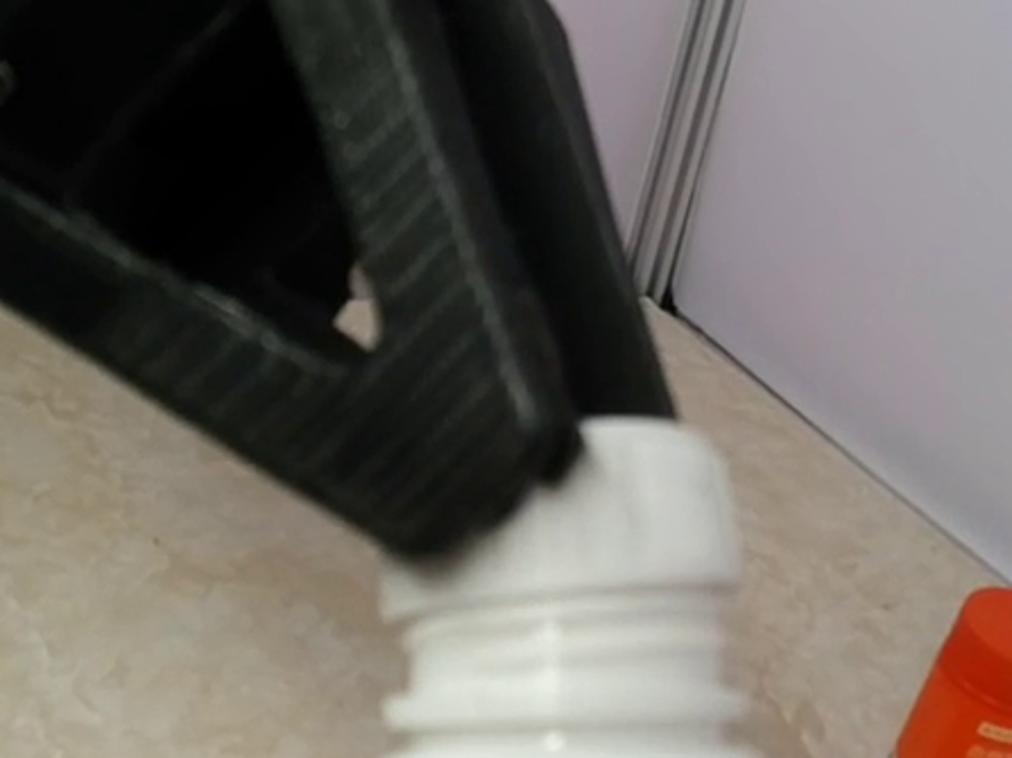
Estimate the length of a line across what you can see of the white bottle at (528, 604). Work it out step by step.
Physical size ~ 2.6 cm
Endpoints: (383, 604), (723, 604)
Size in pixels = 723 - 383 = 340 px
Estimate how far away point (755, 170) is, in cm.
90.5
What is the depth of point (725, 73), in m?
0.94
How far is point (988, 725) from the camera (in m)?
0.39
